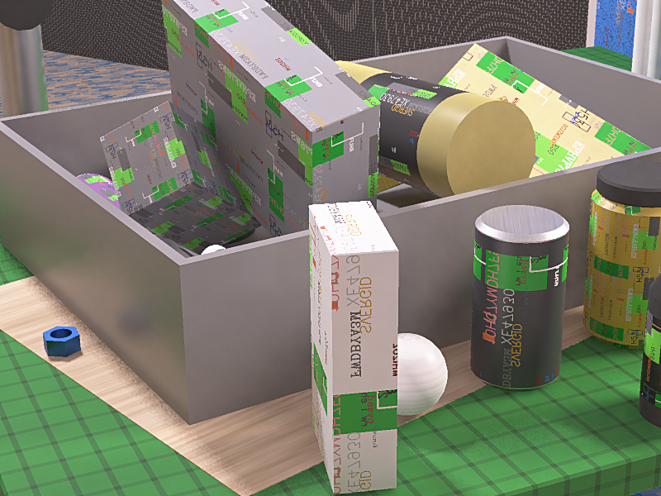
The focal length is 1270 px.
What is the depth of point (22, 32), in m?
1.30
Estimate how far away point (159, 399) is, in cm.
91.2
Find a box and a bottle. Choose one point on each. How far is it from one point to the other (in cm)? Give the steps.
Box: pixel (354, 345), depth ≈ 75.8 cm
Bottle: pixel (446, 134), depth ≈ 97.6 cm
Difference in the image plane ≈ 16.3 cm
Depth difference = 97.6 - 75.8 = 21.8 cm
Total distance = √(difference in the image plane² + depth difference²) = √(16.3² + 21.8²) = 27.2 cm
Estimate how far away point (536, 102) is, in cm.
122.3
